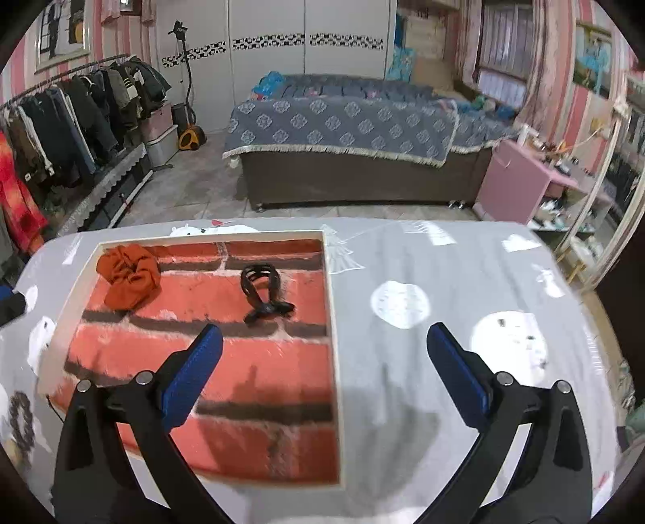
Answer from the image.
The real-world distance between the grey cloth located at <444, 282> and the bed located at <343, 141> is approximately 1.21 meters.
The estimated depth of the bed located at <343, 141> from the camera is 1.26 meters.
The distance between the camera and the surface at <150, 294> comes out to 0.24 meters.
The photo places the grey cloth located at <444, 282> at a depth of 0.25 meters.
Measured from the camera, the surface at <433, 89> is 2.44 meters away.
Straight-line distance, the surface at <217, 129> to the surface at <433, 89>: 2.94 meters.
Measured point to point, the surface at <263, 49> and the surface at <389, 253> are 3.26 meters apart.
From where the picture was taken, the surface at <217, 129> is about 2.87 meters away.
